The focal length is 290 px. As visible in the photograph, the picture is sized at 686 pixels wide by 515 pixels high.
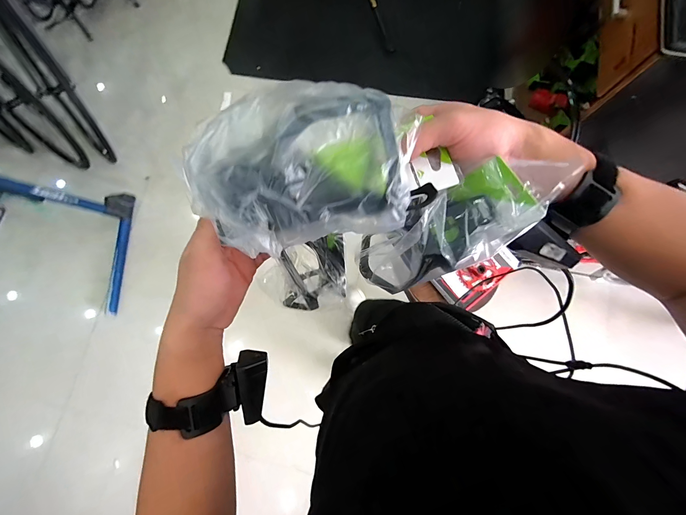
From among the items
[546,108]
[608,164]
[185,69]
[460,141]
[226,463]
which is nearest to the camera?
[460,141]

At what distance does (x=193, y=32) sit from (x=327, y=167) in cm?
233.8

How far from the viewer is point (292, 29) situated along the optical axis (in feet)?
6.403

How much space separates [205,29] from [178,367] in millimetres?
2294

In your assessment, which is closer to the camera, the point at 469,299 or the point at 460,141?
the point at 460,141

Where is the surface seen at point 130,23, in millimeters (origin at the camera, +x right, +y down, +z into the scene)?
(-1328, -1461, 1814)

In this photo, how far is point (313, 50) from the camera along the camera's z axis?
2021mm

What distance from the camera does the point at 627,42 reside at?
782mm

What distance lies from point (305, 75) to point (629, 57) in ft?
6.063

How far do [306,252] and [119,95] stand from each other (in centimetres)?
216.0

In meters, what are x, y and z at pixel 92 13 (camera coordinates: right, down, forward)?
(-1.467, -1.427, 1.702)

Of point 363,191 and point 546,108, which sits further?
point 546,108

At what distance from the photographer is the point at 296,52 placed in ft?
6.603

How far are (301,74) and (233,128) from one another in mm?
2265

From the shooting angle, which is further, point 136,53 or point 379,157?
point 136,53

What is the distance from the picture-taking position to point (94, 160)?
1630 mm

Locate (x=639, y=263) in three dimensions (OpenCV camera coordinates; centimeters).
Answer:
(28.2, 0.5, 27.7)

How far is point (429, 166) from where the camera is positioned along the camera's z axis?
24.1 centimetres

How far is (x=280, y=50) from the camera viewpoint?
6.460 ft

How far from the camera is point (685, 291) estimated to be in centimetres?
27.2

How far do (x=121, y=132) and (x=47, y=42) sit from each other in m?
0.596

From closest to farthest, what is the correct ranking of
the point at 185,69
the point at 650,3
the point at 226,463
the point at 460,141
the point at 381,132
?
the point at 381,132 → the point at 460,141 → the point at 226,463 → the point at 650,3 → the point at 185,69

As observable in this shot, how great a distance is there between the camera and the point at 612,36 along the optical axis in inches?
32.88
